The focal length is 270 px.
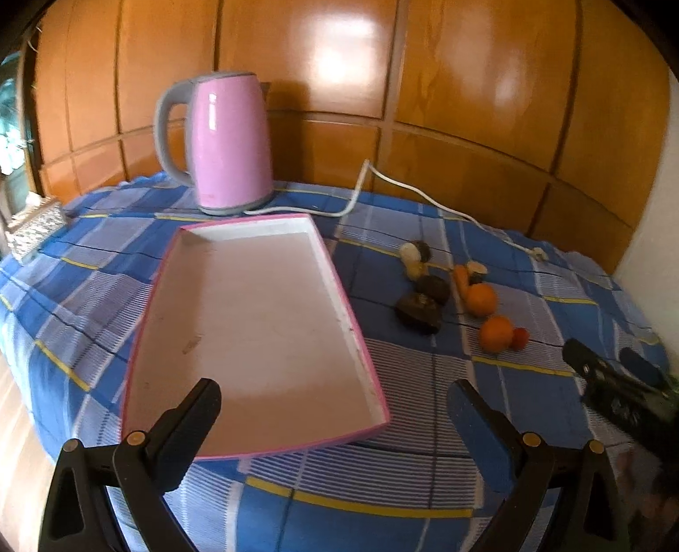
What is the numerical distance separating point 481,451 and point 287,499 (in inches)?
5.44

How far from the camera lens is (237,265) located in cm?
31.6

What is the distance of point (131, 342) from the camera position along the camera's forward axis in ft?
0.684

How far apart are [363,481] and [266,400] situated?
0.314 feet

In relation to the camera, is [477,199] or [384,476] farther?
[477,199]

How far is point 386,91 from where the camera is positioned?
1.449 ft

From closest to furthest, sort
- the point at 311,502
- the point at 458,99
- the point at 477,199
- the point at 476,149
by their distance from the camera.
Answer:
the point at 311,502 → the point at 458,99 → the point at 476,149 → the point at 477,199

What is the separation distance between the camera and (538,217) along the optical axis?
1.680 ft

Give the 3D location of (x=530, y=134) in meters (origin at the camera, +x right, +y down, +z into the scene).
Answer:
(0.402, -0.310, 0.408)

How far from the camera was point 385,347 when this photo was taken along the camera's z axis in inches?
9.81

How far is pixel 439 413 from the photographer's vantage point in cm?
19.4

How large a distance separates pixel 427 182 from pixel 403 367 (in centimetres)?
43.3

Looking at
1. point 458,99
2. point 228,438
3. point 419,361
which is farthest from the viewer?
point 458,99

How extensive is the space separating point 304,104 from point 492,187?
0.432 m

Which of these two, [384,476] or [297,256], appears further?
[297,256]

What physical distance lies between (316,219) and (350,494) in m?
0.378

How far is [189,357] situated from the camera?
0.680 ft

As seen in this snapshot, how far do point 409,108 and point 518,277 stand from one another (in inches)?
14.74

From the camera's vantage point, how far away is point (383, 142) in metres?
0.509

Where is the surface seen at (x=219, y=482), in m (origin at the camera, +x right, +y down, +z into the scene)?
(-0.083, 0.141, 0.133)

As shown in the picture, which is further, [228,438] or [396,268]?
[396,268]

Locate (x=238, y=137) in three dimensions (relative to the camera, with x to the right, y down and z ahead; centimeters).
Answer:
(-15.5, -22.0, 36.3)

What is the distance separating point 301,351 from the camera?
0.229 metres
